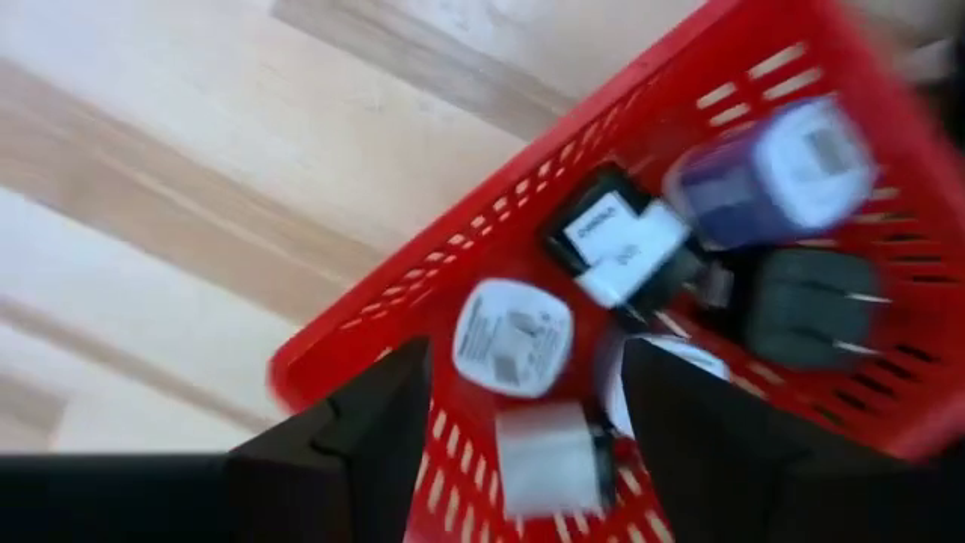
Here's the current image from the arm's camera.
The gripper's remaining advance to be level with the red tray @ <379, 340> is 3.7 cm.
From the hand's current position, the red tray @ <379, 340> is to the left.
